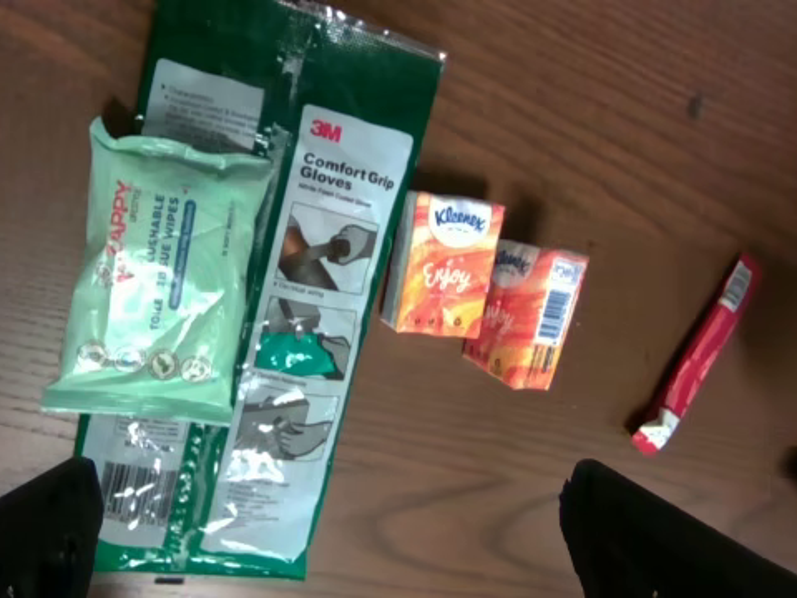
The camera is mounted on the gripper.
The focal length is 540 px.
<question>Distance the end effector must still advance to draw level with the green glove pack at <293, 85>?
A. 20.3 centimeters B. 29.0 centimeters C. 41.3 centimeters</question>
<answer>A</answer>
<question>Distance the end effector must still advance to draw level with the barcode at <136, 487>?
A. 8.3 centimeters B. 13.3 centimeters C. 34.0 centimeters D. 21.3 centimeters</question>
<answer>B</answer>
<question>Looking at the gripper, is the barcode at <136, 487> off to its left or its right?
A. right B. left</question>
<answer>B</answer>
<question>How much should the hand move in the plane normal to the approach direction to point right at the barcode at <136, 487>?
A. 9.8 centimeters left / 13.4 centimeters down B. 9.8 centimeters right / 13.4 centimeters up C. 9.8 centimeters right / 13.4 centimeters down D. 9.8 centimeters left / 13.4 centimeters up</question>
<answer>A</answer>
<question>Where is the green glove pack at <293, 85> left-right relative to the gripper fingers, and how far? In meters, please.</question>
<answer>0.017 meters left</answer>
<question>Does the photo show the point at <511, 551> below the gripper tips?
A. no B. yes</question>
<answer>B</answer>
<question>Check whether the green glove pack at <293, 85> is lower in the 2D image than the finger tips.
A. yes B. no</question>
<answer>B</answer>
